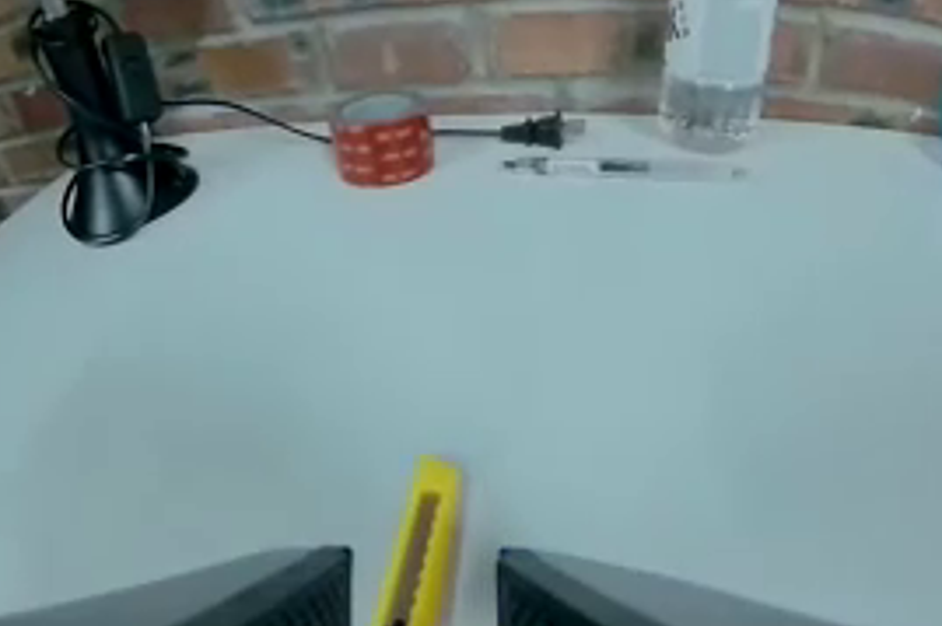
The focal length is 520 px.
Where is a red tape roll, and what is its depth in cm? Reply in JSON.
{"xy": [383, 145], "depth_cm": 30.0}
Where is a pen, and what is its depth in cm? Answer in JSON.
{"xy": [586, 166], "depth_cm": 30.0}
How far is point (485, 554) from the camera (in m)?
0.14
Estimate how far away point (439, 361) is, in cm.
20.3
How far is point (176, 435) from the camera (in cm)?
18.9
